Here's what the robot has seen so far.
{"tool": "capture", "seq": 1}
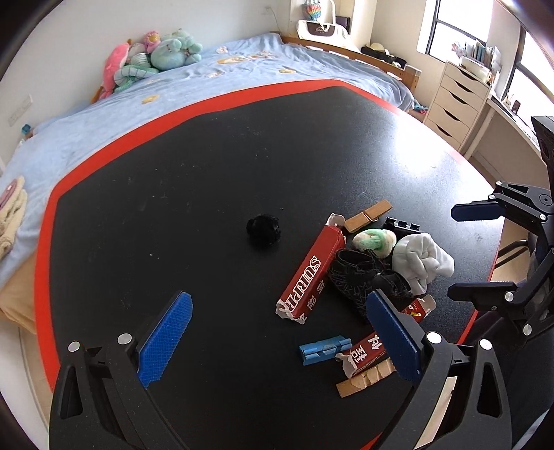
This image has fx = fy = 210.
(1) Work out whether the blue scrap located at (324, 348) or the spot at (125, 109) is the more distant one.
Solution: spot at (125, 109)
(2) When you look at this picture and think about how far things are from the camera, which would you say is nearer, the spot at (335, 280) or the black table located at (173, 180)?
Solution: spot at (335, 280)
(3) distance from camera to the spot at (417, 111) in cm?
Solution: 135.8
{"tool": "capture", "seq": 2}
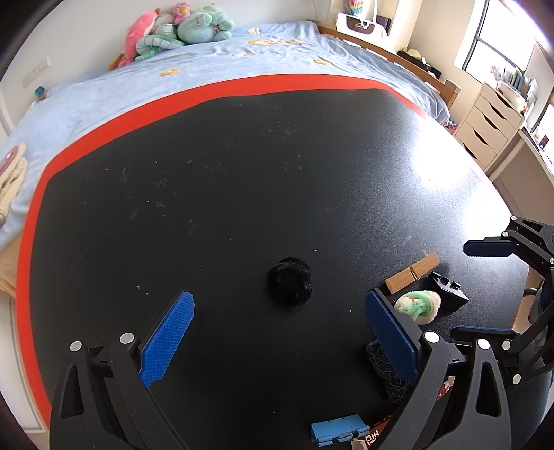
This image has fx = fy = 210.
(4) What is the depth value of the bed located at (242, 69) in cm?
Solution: 45.3
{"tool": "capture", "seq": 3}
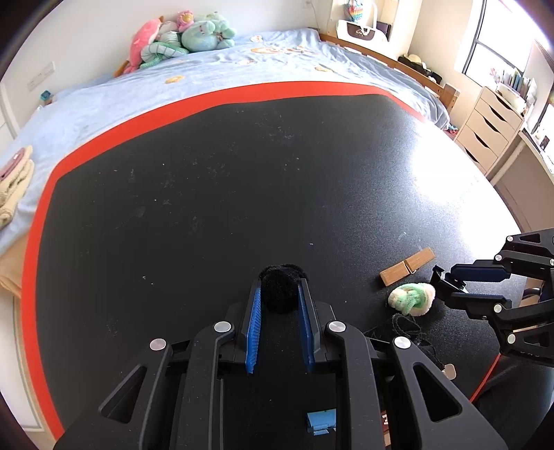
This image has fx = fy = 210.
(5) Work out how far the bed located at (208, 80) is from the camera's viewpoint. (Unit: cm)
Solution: 47.3
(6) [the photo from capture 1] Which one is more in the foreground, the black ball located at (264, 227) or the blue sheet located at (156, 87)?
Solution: black ball
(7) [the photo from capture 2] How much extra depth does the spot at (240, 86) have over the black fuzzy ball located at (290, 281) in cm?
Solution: 14.9
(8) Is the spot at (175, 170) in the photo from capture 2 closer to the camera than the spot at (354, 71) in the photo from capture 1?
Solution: Yes
